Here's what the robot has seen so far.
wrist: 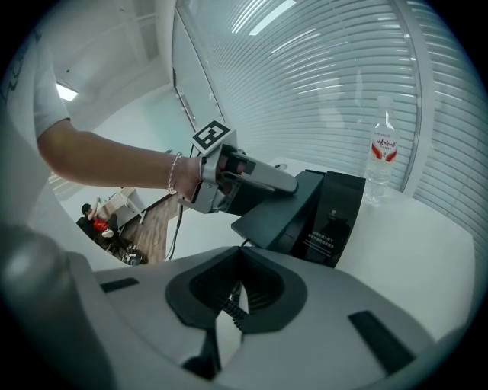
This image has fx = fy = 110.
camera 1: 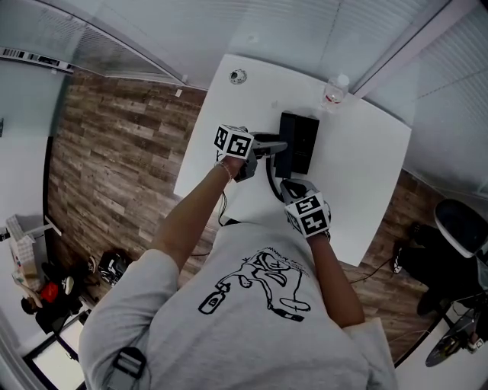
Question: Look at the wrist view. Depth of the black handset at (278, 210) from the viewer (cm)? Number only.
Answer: 14.7

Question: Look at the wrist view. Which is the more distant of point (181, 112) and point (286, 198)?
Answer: point (181, 112)

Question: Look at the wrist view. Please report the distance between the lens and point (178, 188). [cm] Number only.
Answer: 18.3

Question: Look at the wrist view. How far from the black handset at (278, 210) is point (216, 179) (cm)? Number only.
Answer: 10.0

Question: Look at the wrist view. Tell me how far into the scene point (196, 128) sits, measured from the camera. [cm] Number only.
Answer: 226.9

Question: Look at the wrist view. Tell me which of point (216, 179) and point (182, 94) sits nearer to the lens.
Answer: point (216, 179)

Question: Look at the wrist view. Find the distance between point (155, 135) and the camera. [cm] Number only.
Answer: 199.2

